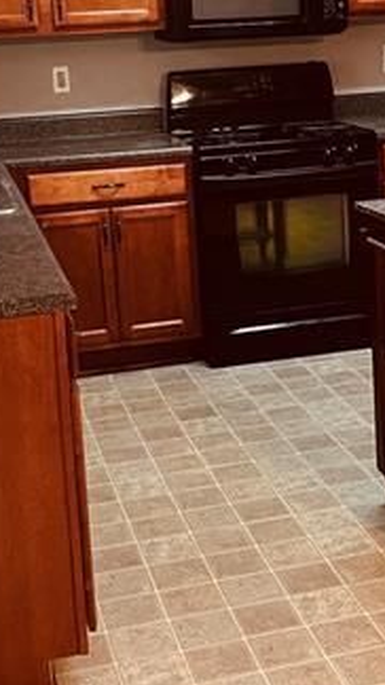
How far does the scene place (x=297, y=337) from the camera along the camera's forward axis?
4748 mm

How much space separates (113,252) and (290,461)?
1243mm

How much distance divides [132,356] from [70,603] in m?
2.26

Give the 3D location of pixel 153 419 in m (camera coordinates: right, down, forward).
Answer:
(-0.13, 0.26, 4.22)

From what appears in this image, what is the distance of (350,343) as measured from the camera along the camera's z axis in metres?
4.83

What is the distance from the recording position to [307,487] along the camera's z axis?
356cm

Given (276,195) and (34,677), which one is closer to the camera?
(34,677)

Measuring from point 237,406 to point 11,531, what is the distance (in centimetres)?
190

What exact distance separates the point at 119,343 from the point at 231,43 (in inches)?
55.8

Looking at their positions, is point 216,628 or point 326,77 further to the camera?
point 326,77

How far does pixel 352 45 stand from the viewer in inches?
206

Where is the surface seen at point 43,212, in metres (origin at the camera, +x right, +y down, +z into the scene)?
(-0.56, -0.49, 4.46)

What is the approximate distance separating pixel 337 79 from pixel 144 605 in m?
3.01

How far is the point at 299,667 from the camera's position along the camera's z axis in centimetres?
265

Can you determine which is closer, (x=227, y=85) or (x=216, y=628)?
(x=216, y=628)

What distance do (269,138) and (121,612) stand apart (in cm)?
233

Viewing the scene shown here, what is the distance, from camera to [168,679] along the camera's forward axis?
2656 millimetres

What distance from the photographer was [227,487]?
3610 mm

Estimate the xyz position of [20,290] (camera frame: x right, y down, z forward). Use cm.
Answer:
(-34, -10, 238)

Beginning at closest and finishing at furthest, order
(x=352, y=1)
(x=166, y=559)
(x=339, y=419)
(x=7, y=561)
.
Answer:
(x=7, y=561) < (x=166, y=559) < (x=339, y=419) < (x=352, y=1)

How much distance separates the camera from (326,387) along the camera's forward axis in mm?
4413

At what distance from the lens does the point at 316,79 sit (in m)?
5.11

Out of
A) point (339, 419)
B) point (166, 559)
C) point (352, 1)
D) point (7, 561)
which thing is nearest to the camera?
point (7, 561)
